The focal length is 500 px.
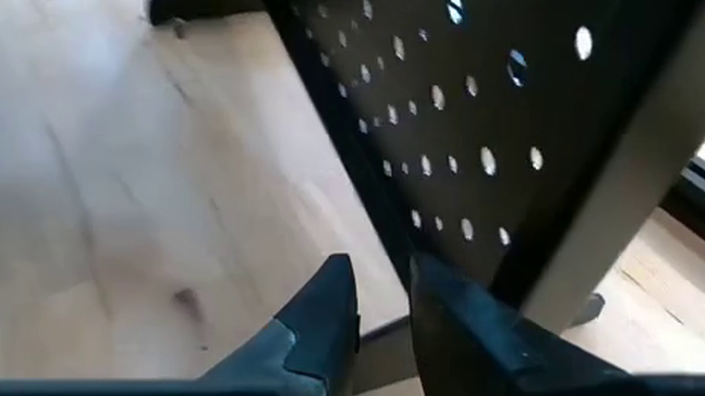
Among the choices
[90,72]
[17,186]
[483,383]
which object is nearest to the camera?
[483,383]

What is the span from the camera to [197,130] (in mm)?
244

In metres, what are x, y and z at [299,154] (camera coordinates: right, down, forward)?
(-0.026, -0.021, 0.238)

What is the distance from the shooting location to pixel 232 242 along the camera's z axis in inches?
7.87

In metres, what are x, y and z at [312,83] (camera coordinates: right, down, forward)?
(-0.018, -0.051, 0.217)

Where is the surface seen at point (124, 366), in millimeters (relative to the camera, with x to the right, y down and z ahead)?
(-76, 56, 163)

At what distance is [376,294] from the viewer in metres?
0.19

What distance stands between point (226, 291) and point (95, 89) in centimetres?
15.1

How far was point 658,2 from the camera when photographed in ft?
0.23

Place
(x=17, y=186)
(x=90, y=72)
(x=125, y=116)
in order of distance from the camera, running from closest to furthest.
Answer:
(x=17, y=186) → (x=125, y=116) → (x=90, y=72)

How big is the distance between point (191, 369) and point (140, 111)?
0.14 metres

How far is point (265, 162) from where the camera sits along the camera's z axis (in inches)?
9.16

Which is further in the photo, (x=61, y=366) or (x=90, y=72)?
(x=90, y=72)

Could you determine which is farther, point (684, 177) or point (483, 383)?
point (684, 177)

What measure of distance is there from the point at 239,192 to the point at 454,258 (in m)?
0.11

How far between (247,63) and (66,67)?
0.332 ft

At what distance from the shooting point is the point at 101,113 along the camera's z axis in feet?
0.81

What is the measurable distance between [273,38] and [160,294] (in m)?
0.19

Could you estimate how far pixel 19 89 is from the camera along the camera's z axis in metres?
0.26

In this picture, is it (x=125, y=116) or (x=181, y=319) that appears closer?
(x=181, y=319)

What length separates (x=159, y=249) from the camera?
195 millimetres

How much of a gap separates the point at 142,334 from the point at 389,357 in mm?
86

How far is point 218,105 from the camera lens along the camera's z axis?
258 mm
